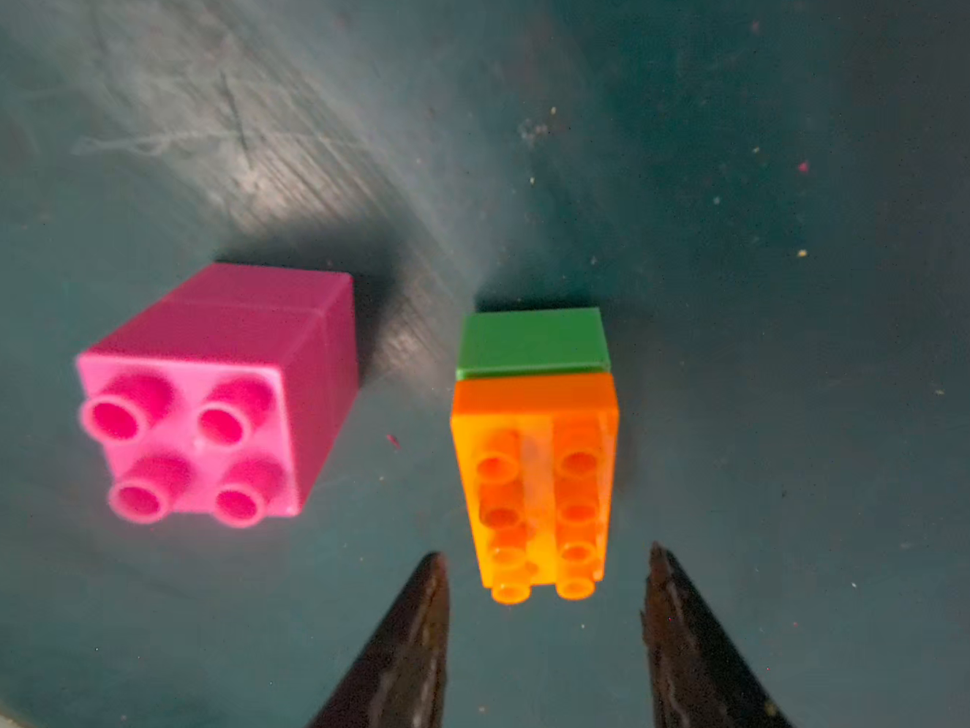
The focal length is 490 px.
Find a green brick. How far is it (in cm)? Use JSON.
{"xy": [533, 343], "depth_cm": 11.1}
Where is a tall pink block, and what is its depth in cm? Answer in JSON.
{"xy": [217, 391], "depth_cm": 8.2}
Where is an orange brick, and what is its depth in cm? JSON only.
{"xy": [536, 481], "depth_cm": 10.4}
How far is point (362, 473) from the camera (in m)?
0.143
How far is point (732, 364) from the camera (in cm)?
13.5
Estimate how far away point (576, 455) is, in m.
0.102
